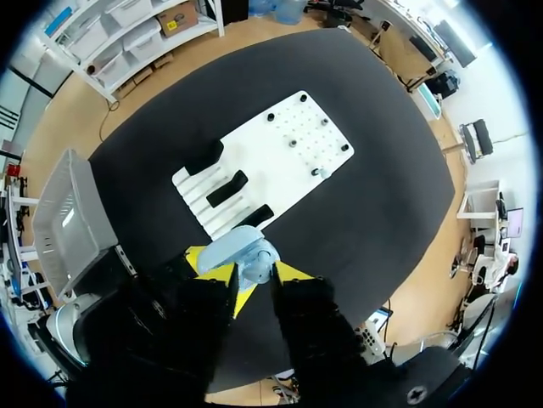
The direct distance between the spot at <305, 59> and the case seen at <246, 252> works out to 420 mm.
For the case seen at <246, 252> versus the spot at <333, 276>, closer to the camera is the case seen at <246, 252>.
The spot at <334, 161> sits 295 mm from the camera.
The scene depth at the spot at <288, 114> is 296 mm.
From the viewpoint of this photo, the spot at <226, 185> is 261 mm away.
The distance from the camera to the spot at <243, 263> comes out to 102 mm.
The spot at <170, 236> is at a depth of 276 mm.
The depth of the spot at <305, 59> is 311 mm.
